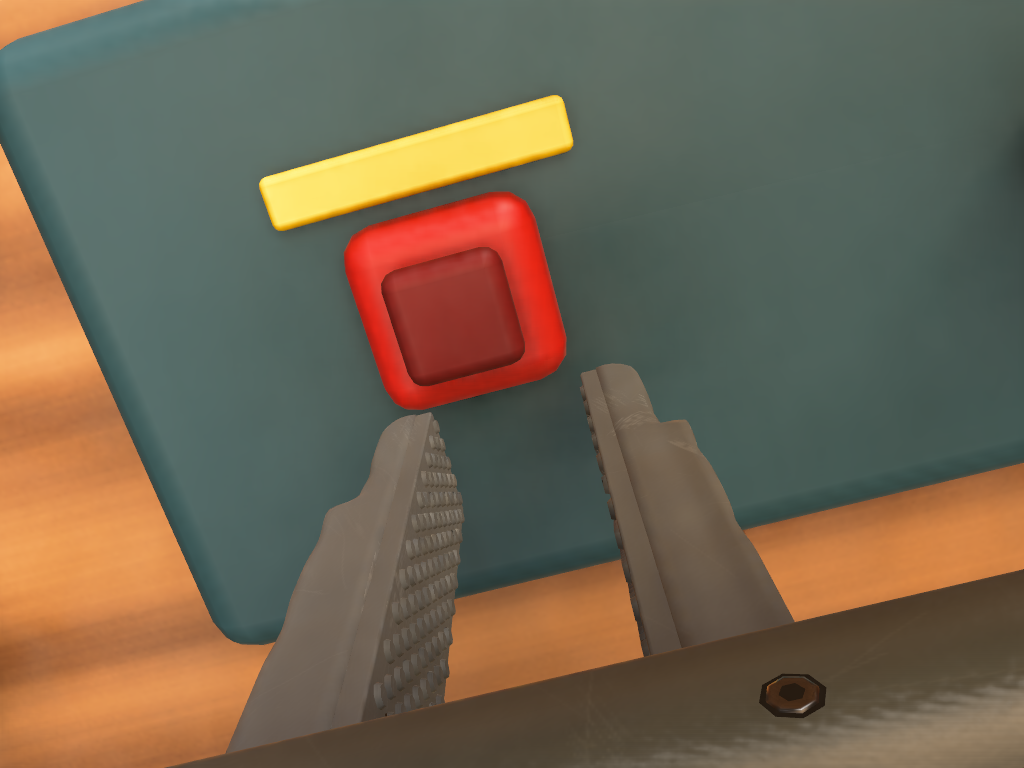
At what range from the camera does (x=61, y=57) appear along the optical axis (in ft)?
0.610

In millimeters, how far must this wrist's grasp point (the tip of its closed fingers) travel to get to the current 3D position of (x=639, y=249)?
52

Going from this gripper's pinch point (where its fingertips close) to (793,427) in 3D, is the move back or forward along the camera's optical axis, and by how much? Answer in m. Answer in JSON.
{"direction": "forward", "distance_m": 0.027}

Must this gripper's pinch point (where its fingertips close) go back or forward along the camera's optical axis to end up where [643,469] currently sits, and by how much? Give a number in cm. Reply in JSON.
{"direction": "back", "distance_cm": 5.6}

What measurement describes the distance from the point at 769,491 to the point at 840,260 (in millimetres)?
58

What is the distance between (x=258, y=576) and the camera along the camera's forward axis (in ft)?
0.739

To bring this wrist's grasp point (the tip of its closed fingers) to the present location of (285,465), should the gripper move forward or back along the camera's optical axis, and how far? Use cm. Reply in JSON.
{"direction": "forward", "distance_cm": 3.0}

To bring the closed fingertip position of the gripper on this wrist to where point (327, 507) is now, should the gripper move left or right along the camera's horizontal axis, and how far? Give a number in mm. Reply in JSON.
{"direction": "left", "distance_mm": 47}

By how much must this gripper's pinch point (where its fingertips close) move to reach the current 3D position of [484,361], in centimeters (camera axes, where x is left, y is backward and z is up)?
(0.8, -0.3, 1.7)

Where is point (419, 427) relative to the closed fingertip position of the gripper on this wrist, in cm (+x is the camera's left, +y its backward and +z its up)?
(2.0, 1.0, 0.4)

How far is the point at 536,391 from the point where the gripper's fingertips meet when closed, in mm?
27

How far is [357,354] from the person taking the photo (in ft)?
0.677

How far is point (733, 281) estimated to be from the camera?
20.1 centimetres

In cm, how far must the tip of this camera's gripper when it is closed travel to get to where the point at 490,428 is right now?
2.8

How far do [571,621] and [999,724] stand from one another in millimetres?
285

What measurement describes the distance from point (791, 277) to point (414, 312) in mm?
86

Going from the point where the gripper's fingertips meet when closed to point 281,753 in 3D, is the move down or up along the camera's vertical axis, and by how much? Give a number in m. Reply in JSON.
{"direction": "down", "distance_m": 0.019}

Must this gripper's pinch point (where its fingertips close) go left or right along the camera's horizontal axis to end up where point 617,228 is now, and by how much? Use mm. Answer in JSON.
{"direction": "right", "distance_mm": 22}

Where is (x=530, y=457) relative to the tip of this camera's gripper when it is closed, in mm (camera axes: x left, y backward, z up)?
(-3, -30, -5)

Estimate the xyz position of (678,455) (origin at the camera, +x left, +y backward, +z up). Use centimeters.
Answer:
(-2.5, -13.2, -1.1)
